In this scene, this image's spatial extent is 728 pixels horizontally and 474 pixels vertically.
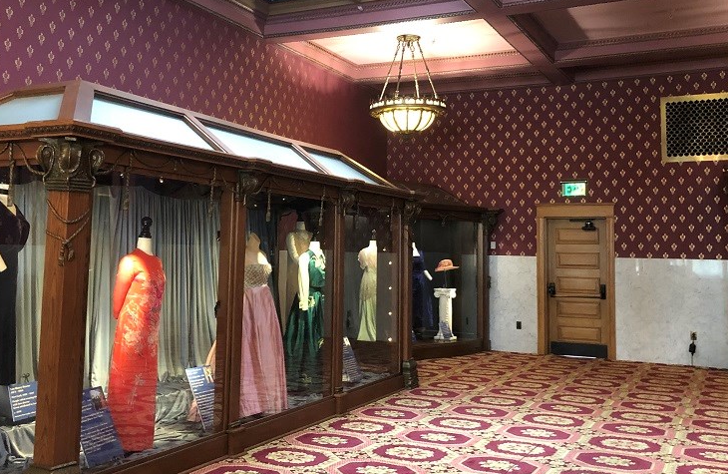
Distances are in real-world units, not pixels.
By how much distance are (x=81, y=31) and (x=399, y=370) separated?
4326 millimetres

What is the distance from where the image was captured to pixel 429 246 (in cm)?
995

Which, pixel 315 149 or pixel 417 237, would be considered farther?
pixel 417 237

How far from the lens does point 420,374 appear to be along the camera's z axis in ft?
28.1

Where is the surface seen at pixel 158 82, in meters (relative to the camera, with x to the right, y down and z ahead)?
(-1.99, -1.50, 7.08)

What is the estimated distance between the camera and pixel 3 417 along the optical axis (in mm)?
3874

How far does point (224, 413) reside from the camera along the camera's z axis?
15.6 feet

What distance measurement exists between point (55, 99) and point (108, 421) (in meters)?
1.79

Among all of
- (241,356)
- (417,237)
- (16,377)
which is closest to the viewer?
(16,377)

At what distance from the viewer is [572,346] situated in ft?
34.9

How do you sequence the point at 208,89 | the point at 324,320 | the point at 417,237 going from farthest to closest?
the point at 417,237
the point at 208,89
the point at 324,320

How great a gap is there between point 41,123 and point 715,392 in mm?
7045

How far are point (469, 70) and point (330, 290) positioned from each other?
5418mm

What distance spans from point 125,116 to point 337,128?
6.30m

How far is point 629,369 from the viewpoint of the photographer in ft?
30.8

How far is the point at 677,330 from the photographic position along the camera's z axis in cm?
994

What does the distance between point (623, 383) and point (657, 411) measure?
1.56m

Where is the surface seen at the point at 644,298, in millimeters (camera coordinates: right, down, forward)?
(3761, 824, 10154)

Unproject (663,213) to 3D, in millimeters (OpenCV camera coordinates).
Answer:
(4000, -325, 10085)

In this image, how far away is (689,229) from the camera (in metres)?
9.92

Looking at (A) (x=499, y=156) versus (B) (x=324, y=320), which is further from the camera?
(A) (x=499, y=156)

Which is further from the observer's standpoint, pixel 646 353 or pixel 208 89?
pixel 646 353

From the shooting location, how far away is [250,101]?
8.46m
